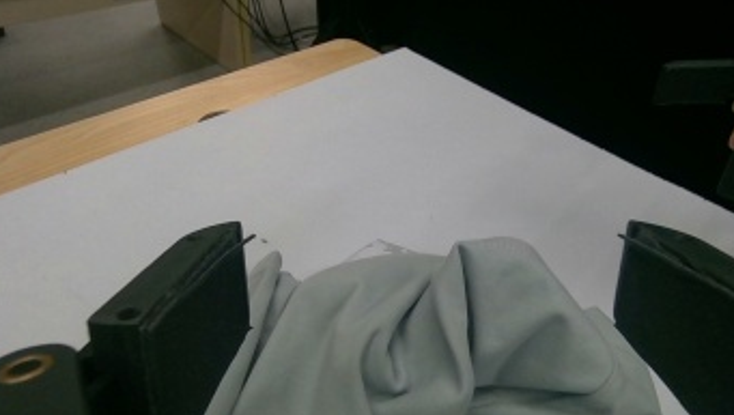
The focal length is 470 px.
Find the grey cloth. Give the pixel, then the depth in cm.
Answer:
[431, 358], 19.4 cm

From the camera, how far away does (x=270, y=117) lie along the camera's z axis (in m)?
0.45

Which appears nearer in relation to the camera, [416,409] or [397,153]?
[416,409]

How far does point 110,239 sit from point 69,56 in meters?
1.72

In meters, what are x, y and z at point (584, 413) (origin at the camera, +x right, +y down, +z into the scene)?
(0.099, 0.094, 0.206)

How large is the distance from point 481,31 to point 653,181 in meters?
0.70

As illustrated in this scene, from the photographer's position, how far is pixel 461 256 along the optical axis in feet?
0.68

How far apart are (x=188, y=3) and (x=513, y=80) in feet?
4.11

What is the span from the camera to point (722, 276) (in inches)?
2.82

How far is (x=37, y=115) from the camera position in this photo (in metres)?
1.43

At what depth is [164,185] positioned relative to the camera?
0.37 m

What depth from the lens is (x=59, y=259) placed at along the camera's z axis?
1.012ft

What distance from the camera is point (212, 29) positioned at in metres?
1.66

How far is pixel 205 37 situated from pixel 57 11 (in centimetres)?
56.7

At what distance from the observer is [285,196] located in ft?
1.22

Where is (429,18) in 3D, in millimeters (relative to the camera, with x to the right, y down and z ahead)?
(149, -450, 1116)

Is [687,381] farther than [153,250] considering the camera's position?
No

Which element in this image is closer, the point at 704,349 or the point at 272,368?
the point at 704,349
